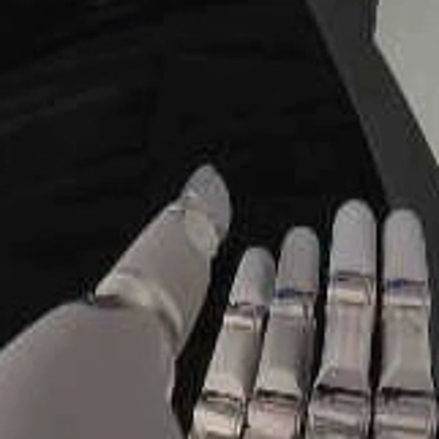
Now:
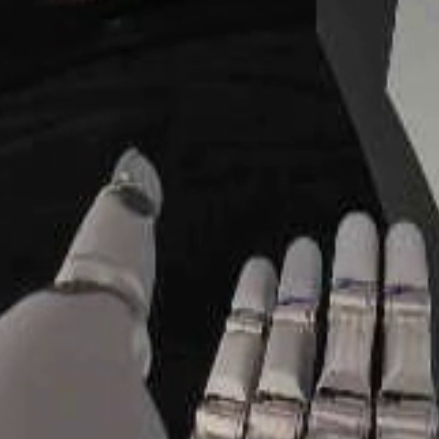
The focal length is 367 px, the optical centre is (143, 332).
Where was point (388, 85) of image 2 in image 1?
[376, 35]
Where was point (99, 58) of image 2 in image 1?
[84, 36]
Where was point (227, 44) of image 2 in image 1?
[213, 15]
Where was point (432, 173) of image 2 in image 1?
[423, 115]
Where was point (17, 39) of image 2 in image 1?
[1, 23]
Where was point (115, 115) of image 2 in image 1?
[103, 92]
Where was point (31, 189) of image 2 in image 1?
[20, 171]
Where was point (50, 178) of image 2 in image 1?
[39, 158]
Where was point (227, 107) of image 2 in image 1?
[215, 77]
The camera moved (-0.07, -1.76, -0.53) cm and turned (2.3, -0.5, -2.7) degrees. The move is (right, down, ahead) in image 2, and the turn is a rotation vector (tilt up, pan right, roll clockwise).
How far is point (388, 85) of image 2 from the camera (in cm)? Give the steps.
Match in image 1: (376, 35)
Lens distortion: too large to triangulate
Estimated depth ~ 30.4 cm
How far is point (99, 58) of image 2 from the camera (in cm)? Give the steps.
Match in image 1: (84, 36)
Lens distortion: too large to triangulate
Estimated depth ~ 134.5 cm
